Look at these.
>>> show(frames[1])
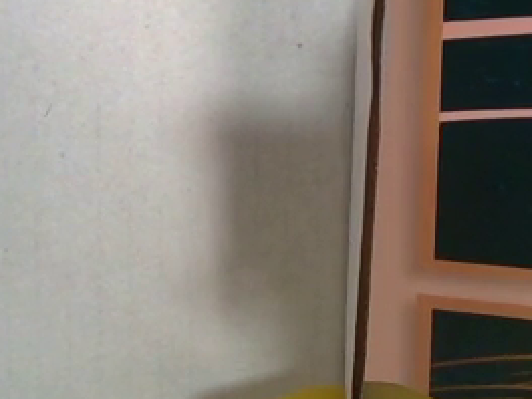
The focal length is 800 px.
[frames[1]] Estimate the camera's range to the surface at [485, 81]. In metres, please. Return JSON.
{"estimate_m": 0.457}
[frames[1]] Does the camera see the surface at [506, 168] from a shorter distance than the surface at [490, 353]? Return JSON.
{"estimate": true}
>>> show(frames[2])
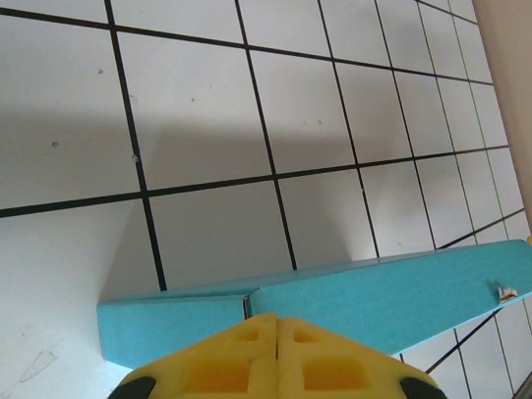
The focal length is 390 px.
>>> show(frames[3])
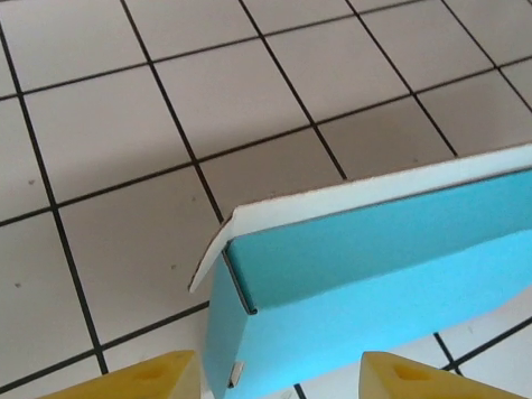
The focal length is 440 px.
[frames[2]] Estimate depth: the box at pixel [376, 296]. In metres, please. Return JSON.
{"estimate_m": 0.134}
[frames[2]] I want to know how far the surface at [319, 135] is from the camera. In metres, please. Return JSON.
{"estimate_m": 0.324}
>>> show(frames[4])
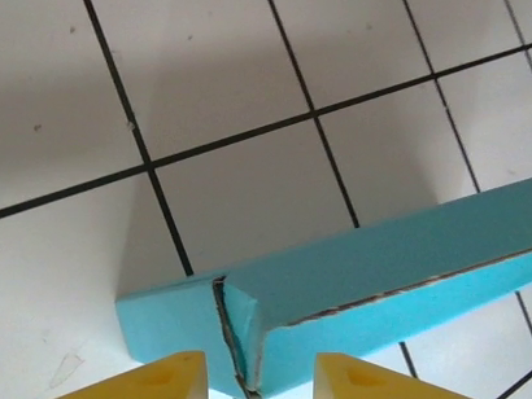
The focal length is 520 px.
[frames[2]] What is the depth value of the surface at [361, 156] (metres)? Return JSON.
{"estimate_m": 0.354}
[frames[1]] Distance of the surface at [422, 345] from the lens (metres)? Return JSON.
{"estimate_m": 0.579}
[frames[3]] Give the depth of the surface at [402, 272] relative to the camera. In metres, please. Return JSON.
{"estimate_m": 0.156}
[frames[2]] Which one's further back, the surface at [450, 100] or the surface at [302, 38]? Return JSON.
{"estimate": "surface at [450, 100]"}
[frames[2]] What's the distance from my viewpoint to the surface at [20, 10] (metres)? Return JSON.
{"estimate_m": 0.195}
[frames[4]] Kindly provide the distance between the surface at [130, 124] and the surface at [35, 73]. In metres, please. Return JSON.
{"estimate_m": 0.047}
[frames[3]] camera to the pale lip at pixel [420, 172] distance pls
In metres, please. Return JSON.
{"estimate_m": 0.157}
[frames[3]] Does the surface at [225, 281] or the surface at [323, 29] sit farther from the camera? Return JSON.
{"estimate": "surface at [323, 29]"}
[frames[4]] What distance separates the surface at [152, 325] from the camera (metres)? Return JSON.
{"estimate_m": 0.181}
